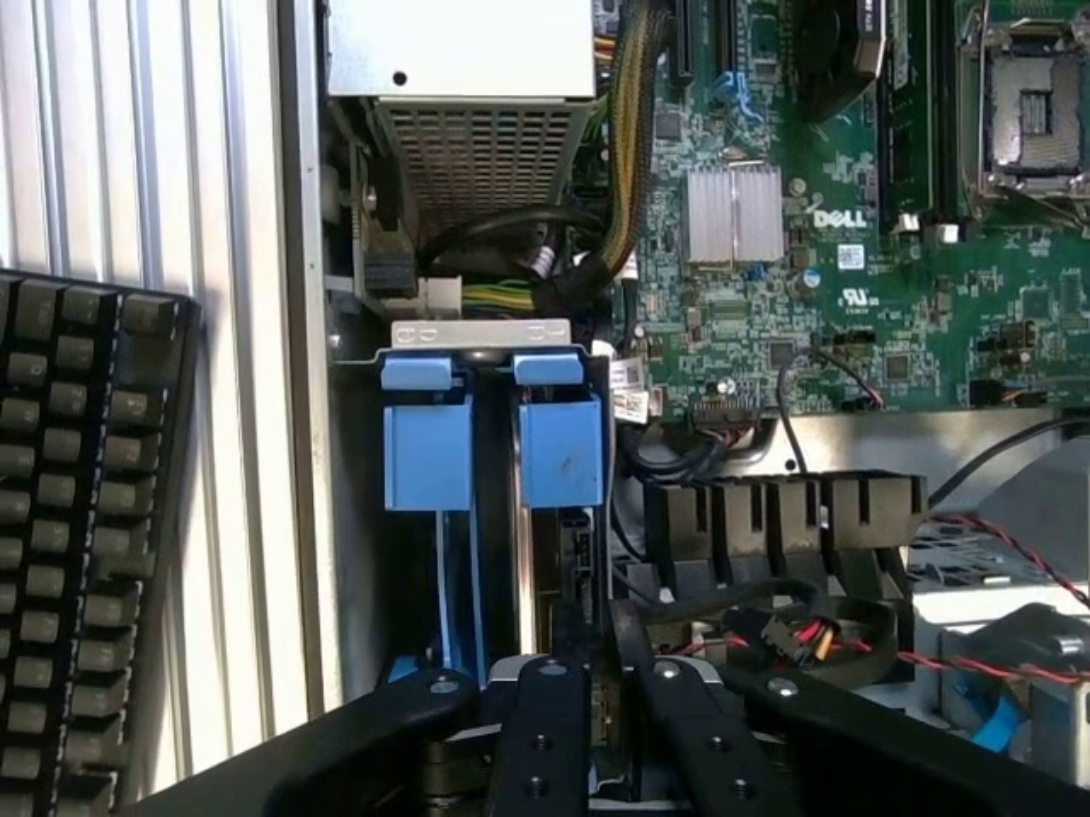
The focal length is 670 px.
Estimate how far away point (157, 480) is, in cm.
29.4
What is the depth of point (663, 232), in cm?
31.0
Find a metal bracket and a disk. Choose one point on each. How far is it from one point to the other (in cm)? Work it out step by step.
Metal bracket: pixel (477, 334), depth ≈ 16.7 cm
Disk: pixel (559, 562), depth ≈ 17.6 cm
Gap across the image ≈ 6.2 cm
Depth gap = 17.6 − 16.7 = 0.9 cm
Straight-line distance = √(gap across the image² + depth gap²) = √(6.2² + 0.9²) = 6.3 cm
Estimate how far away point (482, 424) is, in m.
0.188
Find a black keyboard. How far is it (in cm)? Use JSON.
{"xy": [86, 545], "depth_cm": 28.7}
